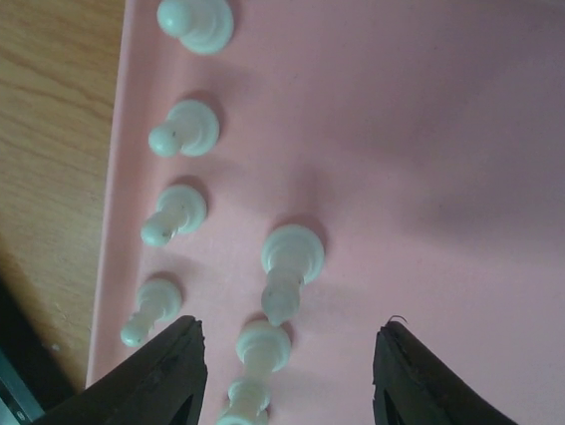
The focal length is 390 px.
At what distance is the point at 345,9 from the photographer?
0.096 m

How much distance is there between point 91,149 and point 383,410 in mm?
114

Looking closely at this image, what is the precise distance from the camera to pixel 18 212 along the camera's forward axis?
0.464 feet

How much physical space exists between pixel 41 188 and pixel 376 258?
0.382ft

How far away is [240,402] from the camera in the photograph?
0.110 metres

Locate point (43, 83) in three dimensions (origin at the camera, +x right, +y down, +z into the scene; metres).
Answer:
(-0.075, -0.040, 0.121)

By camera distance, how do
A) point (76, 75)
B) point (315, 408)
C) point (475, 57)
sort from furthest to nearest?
point (315, 408), point (76, 75), point (475, 57)

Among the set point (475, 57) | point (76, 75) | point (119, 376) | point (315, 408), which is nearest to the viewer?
point (119, 376)

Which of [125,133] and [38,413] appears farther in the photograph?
[38,413]

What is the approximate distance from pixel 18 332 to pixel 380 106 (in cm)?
16.1

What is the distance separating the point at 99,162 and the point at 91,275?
0.150 ft

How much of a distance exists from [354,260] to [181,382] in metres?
0.064

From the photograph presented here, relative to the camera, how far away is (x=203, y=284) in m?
0.136

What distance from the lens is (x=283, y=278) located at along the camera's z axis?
11.0 cm

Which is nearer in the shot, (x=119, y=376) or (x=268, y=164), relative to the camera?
(x=119, y=376)

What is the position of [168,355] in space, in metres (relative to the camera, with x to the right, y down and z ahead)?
(-0.020, 0.026, 0.071)

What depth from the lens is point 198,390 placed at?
0.091 metres

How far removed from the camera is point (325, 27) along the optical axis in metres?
0.099

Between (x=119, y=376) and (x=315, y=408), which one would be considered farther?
(x=315, y=408)

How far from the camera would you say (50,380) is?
0.538ft

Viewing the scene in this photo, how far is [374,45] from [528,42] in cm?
3.7

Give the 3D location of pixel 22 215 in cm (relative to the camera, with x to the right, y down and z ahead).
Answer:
(-9.4, 0.1, 14.2)

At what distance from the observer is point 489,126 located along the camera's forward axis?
10.1cm
